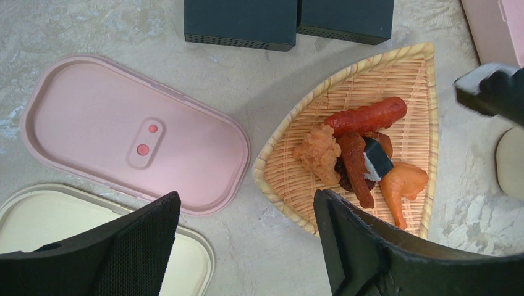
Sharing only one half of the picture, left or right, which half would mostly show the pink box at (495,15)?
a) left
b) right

b) right

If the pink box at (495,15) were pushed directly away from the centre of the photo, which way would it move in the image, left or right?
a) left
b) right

b) right

